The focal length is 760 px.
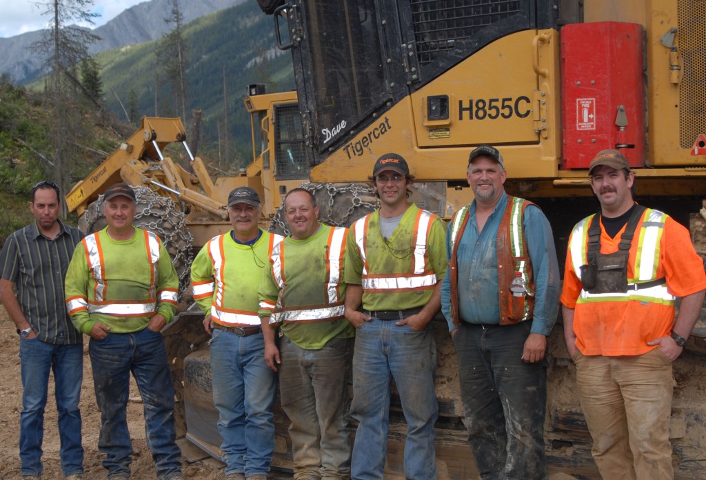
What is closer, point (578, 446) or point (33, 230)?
point (578, 446)

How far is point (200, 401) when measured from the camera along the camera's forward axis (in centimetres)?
600

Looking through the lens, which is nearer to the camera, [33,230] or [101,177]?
[33,230]

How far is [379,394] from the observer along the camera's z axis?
4.78 metres

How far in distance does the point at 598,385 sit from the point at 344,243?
193 centimetres

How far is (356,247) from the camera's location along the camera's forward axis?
4.91m

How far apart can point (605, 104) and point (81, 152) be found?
66.8 ft

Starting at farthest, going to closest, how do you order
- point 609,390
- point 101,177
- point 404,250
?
point 101,177
point 404,250
point 609,390

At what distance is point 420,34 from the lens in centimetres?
498

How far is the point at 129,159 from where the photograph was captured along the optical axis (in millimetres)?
12078

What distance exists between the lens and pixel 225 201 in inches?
502

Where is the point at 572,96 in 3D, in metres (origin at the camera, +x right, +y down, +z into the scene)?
(1.32, -0.86, 4.56)

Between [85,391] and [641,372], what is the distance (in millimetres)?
6501

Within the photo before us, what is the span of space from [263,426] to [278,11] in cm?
293

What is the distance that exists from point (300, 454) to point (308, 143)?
2192mm

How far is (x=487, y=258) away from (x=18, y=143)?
67.4ft

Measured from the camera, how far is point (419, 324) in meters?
4.66

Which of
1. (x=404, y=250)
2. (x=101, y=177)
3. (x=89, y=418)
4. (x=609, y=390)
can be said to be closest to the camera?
(x=609, y=390)

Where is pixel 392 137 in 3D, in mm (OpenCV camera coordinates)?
(268, -693, 5129)

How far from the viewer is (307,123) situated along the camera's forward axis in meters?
5.51

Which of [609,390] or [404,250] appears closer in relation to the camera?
[609,390]

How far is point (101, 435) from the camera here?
5.50 metres

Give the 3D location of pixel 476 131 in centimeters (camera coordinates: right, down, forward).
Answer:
(79, -69, 483)
